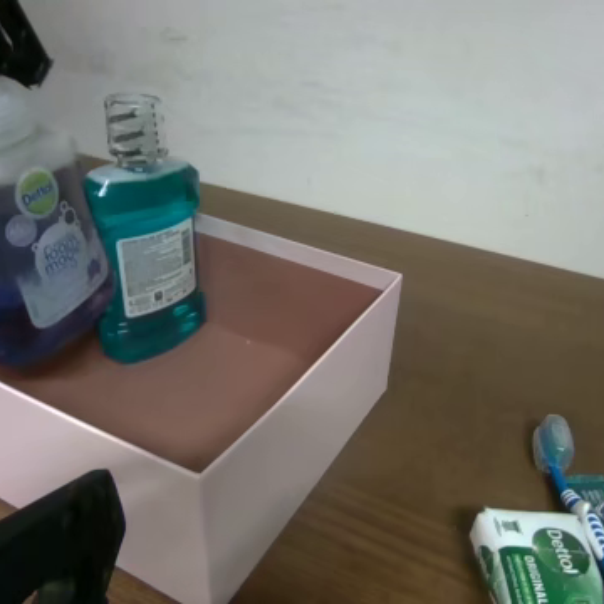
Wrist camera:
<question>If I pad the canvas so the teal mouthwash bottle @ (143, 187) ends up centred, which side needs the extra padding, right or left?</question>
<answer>left</answer>
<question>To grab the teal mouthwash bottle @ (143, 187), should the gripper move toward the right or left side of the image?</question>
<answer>left</answer>
